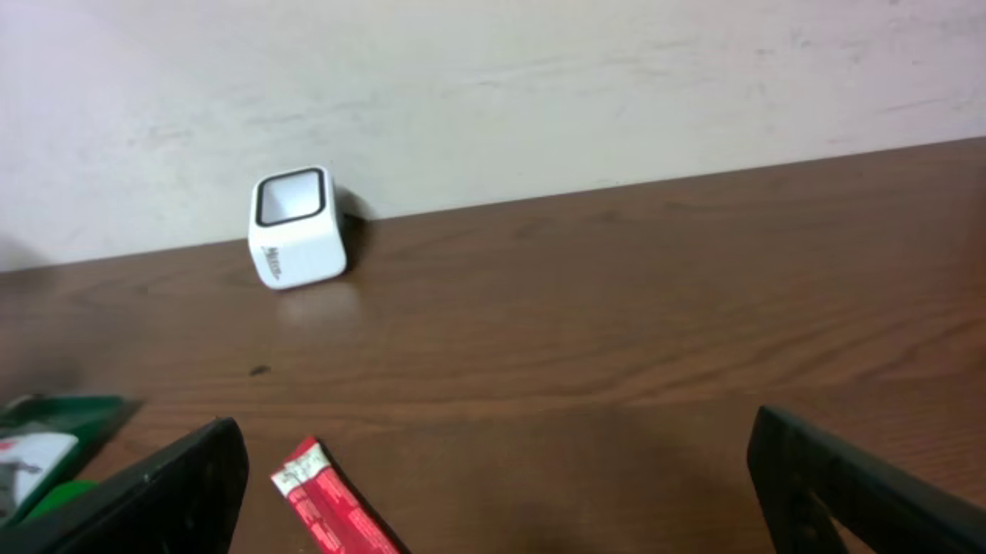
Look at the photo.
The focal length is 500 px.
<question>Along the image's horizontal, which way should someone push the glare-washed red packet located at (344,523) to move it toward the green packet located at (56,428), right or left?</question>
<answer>Left.</answer>
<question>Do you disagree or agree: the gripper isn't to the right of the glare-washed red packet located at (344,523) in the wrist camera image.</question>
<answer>Disagree.</answer>
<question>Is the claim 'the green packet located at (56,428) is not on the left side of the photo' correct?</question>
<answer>No.</answer>
